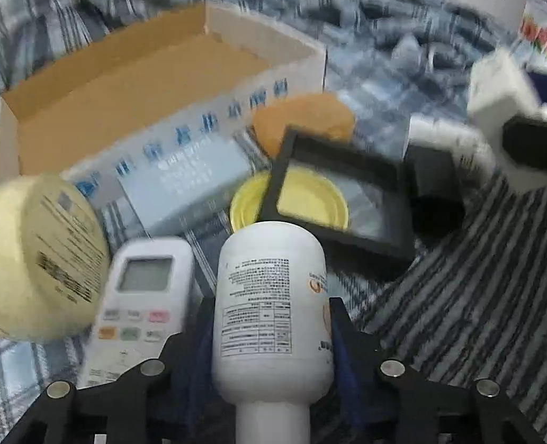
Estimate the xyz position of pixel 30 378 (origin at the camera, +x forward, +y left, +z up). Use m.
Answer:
(0.118, 0.125, -0.081)

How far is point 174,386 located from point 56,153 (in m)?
0.225

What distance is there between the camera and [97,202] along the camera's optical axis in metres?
0.172

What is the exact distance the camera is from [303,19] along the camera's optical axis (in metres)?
0.298

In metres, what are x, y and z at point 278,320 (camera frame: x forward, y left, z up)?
(0.089, -0.002, -0.028)

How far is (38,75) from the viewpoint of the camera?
227 mm

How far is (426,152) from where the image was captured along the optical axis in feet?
0.519

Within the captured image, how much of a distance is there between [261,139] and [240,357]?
5.40 inches

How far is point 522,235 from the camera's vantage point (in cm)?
13.3

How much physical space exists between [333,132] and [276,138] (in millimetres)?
36

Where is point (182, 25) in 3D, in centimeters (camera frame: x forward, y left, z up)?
(29.3, 9.7, 21.0)

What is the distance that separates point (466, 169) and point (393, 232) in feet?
0.232

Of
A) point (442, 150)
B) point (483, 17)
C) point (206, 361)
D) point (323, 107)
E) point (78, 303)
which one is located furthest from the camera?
point (483, 17)

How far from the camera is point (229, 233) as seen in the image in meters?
0.167

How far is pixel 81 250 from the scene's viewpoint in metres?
0.125

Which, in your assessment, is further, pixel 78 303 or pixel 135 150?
pixel 135 150

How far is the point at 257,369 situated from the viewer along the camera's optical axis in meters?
0.081

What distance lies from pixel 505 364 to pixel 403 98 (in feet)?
0.681

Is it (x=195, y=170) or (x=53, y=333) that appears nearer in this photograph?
(x=53, y=333)

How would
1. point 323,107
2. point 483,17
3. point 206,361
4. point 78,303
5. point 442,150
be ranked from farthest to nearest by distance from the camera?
point 483,17
point 323,107
point 442,150
point 78,303
point 206,361

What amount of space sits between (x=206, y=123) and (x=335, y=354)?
0.149 m

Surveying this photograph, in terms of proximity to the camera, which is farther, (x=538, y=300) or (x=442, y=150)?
(x=442, y=150)

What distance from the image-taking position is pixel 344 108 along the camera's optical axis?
202 mm
